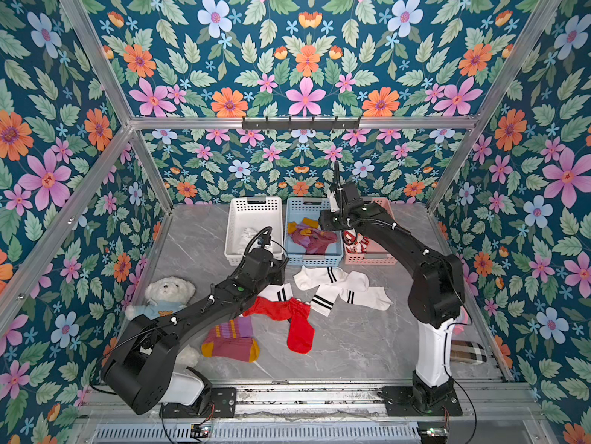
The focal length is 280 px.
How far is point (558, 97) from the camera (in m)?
0.690
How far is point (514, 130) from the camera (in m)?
0.827
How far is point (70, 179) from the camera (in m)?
0.725
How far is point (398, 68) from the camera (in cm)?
82.8
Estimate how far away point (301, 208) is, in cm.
116.9
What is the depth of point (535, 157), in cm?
75.3
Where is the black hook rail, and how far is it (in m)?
(289, 126), 0.935 m
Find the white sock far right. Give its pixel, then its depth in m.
(357, 291), 0.966 m
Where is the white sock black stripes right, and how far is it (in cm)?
(309, 277), 99.8 cm
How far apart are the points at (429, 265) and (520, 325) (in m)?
0.532
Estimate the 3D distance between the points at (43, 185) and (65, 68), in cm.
31.3
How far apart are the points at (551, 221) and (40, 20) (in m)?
1.338
